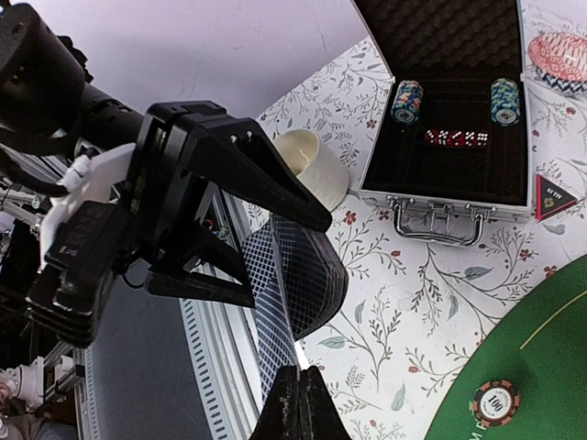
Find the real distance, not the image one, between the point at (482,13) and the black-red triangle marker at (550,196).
about 22.8 cm
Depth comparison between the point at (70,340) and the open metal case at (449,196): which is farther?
the open metal case at (449,196)
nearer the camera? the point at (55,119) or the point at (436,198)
the point at (55,119)
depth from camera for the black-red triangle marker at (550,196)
about 26.7 cm
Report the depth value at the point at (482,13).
about 26.9 cm
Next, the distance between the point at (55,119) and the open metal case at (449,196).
about 34.5 cm
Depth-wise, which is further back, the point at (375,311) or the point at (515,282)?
the point at (375,311)
